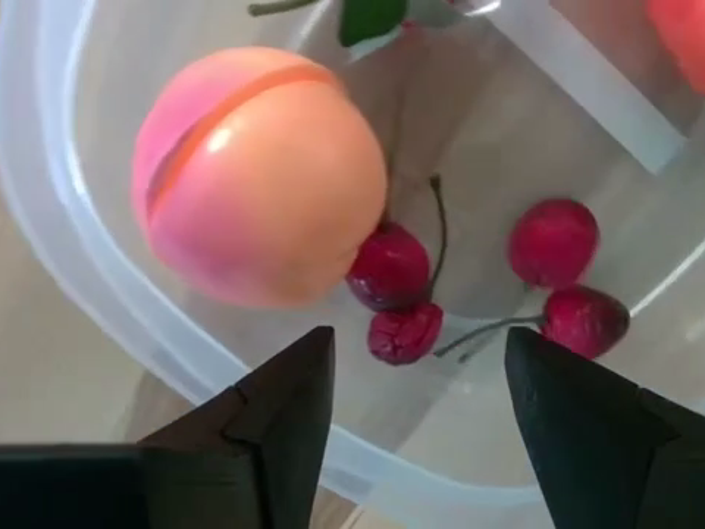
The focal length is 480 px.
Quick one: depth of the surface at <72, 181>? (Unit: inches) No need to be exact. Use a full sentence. In camera coordinates, the surface at <72, 181> has a depth of 5 in.
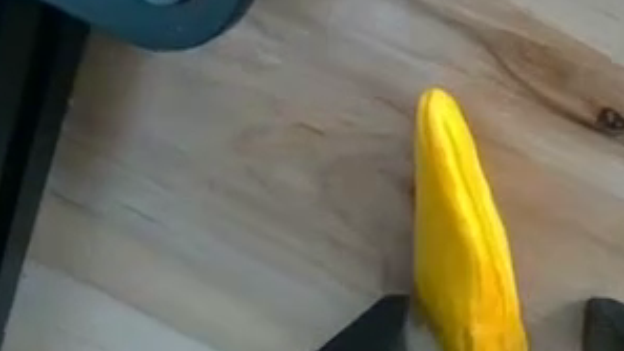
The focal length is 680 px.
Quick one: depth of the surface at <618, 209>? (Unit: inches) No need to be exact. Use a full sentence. In camera coordinates, the surface at <618, 209> has a depth of 4 in.
